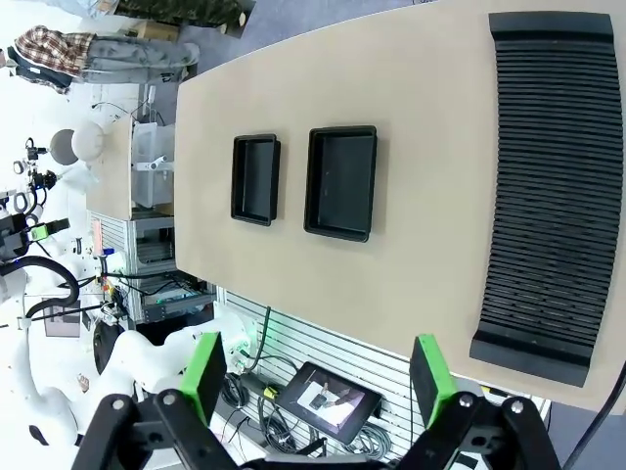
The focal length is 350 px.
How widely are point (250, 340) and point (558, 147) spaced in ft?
3.183

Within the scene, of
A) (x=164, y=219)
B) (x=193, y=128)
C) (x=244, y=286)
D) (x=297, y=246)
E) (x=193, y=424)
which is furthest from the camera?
(x=164, y=219)

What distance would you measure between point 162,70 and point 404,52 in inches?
104.31

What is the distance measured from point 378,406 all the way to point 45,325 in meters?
2.920

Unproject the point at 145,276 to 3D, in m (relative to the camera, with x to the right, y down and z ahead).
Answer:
(-0.977, 0.187, 1.879)

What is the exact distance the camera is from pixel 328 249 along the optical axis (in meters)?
0.658

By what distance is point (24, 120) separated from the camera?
231.9cm

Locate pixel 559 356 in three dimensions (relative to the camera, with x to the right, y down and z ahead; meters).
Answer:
(0.328, 0.149, 0.366)

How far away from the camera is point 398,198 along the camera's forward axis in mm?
551

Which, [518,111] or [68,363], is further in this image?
[68,363]

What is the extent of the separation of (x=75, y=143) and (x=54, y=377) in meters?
2.138

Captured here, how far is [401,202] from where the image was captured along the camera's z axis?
54.6cm

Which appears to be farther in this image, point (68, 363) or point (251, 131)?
point (68, 363)

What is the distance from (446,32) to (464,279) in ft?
1.262

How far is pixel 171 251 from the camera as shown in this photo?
2426 mm

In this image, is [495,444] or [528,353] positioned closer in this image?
[495,444]

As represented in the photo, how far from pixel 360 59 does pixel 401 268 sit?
37.3 cm

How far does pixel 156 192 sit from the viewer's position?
2.039 meters

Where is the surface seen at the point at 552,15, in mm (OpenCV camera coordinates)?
(310, -297, 304)

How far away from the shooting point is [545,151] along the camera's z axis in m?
0.370

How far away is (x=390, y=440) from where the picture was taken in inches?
30.06

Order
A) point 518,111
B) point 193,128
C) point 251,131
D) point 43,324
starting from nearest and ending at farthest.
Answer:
point 518,111, point 251,131, point 193,128, point 43,324

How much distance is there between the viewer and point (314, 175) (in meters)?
0.634
